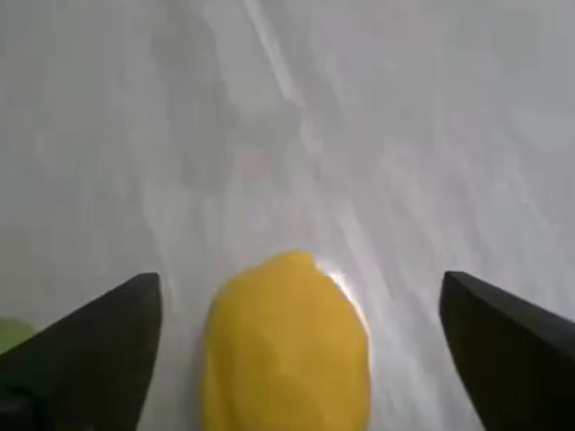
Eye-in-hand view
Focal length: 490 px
Roughly how far is the point at (34, 208) from the point at (260, 207) in the actual scene? Round it. Write numbers in words.
nine centimetres
depth of the point at (34, 208)
Round it. Write numbers in words.
nineteen centimetres
Estimate how far from the lens the point at (252, 258) is. Round it. Write numbers in words.
nineteen centimetres
Is the point at (32, 94) more than 9.5 centimetres from where the picture was taken? True or false?
true
Compare the depth of the point at (260, 207) and the point at (436, 55); which is closer to the camera?
the point at (260, 207)
Distance of the point at (408, 123) from the lens? Round it. Write numbers in words.
twenty-two centimetres
The point at (32, 94) to the point at (140, 111), how far? Round it. Write numbers in words.
five centimetres
